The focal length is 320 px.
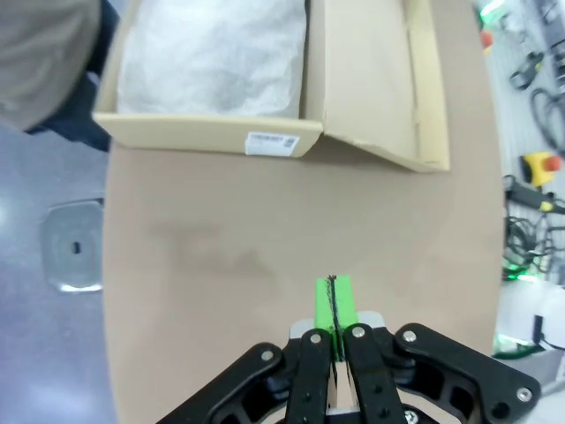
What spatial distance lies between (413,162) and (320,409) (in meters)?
0.346

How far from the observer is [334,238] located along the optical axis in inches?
15.71

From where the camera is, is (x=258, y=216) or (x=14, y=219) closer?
(x=258, y=216)

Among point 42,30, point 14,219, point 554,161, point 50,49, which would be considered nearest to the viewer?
point 42,30

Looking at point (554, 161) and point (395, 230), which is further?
point (554, 161)

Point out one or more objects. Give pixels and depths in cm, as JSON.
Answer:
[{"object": "white label", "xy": [272, 142], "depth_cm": 31.5}]

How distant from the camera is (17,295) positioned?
1.091m

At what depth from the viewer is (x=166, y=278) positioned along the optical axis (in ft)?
1.183

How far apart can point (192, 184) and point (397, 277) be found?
294 millimetres

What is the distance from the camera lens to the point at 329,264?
397 millimetres

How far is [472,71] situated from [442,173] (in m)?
0.220

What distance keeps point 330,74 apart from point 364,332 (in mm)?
248

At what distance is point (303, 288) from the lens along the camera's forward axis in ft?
1.277

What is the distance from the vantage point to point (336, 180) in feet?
1.321

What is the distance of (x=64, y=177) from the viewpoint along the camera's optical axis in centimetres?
115.9

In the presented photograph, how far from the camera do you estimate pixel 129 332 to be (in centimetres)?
34.8

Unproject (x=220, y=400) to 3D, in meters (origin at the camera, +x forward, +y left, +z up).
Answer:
(0.081, 0.018, -0.053)

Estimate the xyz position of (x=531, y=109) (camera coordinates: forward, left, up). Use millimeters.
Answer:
(649, -671, 294)
